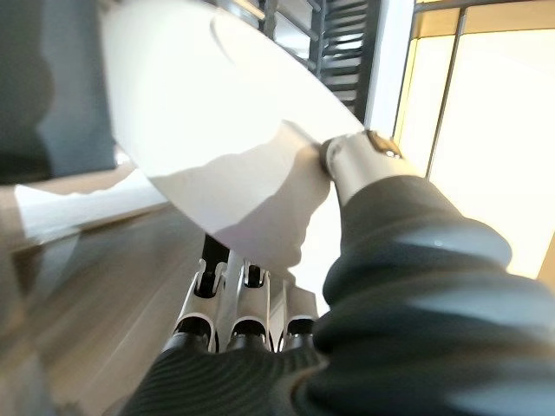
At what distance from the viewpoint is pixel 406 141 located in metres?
0.45

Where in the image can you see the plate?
[217, 130]

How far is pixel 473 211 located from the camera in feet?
1.41
